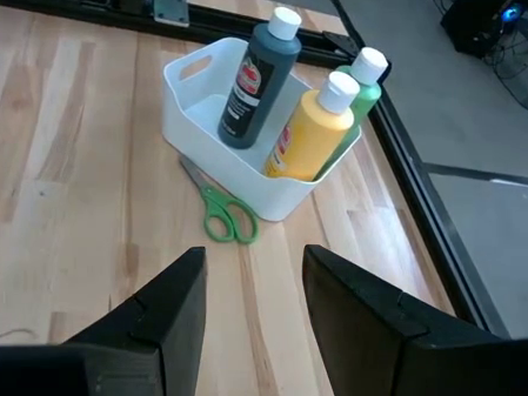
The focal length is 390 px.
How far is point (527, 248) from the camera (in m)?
1.926
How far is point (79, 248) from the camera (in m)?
0.339
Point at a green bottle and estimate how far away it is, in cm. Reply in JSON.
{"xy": [367, 68], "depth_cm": 34.2}
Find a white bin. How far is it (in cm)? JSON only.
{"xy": [195, 94], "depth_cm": 46.7}
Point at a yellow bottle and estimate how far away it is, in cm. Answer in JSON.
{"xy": [320, 121], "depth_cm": 30.8}
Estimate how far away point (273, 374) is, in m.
0.324
